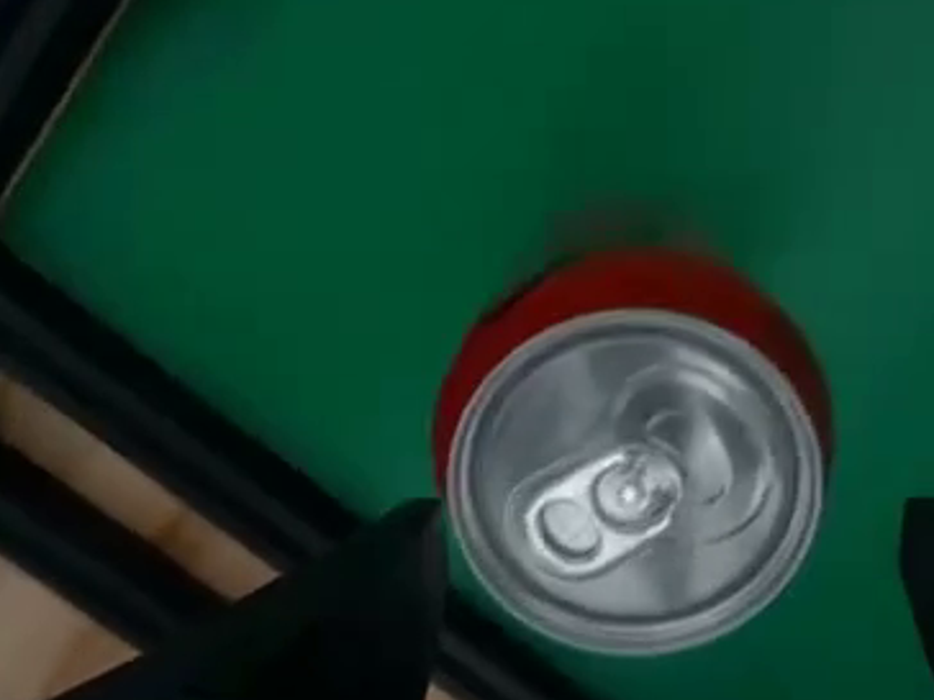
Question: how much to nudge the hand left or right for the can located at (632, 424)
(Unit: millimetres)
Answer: 4 mm left.

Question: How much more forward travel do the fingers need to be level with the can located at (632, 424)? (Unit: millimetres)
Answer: 19 mm.

